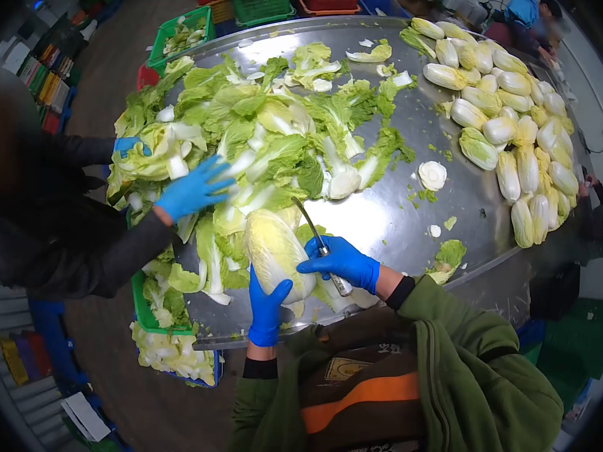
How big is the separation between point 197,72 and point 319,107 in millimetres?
502

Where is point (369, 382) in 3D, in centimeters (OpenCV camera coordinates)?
(7.5, 17.4, 20.5)

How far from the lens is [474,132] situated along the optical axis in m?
0.58

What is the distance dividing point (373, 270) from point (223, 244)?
382 mm

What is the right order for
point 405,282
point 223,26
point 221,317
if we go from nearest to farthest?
point 405,282, point 221,317, point 223,26

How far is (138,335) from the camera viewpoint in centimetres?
99.8

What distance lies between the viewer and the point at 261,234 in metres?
0.36

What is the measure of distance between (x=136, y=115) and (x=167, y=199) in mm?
838

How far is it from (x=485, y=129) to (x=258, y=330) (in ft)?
2.96

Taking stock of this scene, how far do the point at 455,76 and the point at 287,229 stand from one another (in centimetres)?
84.9

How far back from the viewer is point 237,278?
0.61 metres

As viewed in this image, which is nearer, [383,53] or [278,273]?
[278,273]

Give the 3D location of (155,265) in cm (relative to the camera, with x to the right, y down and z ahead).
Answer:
(-61.1, 17.2, 82.2)

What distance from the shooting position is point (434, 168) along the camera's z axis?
0.62 metres

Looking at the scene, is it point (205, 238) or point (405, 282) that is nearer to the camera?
point (405, 282)

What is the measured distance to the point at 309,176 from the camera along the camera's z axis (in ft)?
1.95

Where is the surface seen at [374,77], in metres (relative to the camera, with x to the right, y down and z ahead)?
(0.275, -0.548, 0.695)

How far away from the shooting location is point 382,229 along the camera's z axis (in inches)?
24.32

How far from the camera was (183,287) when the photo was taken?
1.979 feet

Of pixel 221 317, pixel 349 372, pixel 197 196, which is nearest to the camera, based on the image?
pixel 349 372

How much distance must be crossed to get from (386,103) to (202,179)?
60.9cm

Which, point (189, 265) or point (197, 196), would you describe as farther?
point (189, 265)

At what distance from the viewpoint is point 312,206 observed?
62.8cm
